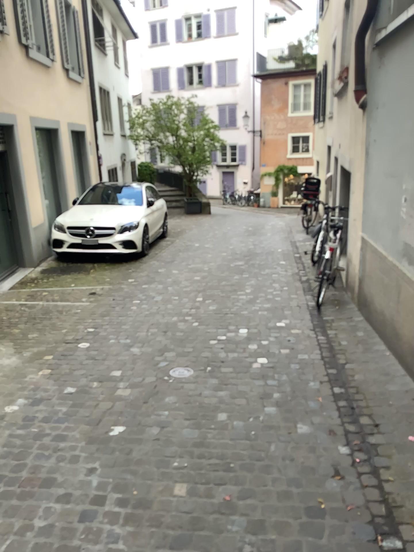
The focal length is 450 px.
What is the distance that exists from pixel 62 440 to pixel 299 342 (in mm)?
2253

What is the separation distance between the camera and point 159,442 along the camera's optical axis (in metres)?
2.65

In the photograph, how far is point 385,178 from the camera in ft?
13.1

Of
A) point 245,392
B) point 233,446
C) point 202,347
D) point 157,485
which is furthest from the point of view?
point 202,347

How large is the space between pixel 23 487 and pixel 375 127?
3.97m

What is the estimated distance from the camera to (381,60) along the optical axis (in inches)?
153

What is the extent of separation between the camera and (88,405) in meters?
3.09

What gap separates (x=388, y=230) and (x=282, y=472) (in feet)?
8.04

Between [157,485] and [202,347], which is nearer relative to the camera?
[157,485]

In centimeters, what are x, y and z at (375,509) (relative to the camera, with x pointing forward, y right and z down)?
(209, 78, 111)

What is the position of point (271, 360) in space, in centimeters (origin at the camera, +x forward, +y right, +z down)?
(377, 55, 75)

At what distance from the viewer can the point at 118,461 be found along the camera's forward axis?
97.4 inches

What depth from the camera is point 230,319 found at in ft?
15.9

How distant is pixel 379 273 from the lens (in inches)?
164

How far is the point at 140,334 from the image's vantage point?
14.7 ft

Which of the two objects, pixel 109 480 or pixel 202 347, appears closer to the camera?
pixel 109 480

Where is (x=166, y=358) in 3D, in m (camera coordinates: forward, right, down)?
(3.87, -0.34, 0.76)

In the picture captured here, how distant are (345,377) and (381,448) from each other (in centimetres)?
89

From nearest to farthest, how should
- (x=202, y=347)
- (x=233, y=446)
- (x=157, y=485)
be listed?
(x=157, y=485) → (x=233, y=446) → (x=202, y=347)

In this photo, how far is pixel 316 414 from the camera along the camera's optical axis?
2.91 meters

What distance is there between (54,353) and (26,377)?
0.48 m

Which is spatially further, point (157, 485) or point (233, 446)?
point (233, 446)

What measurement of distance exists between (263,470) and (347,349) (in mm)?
1810
